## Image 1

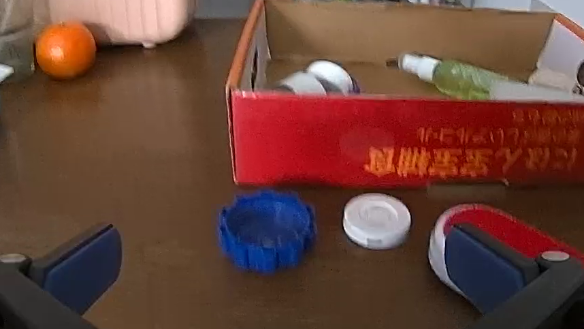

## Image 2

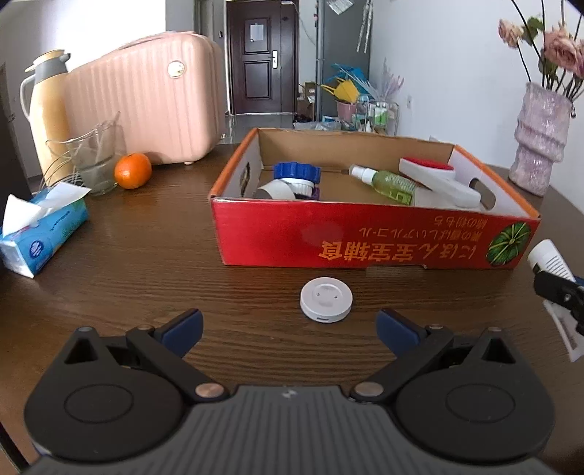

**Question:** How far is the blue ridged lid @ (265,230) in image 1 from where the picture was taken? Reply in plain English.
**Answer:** Roughly 29.1 centimeters.

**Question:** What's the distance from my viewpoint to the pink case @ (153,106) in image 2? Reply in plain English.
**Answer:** I'd estimate 37.1 centimeters.

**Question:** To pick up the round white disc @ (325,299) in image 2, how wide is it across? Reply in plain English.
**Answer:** Something like 4.1 centimeters.

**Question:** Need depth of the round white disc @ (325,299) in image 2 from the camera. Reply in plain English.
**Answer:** Maybe 20.7 centimeters.

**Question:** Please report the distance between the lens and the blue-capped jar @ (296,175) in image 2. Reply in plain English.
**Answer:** Close to 29.1 centimeters.

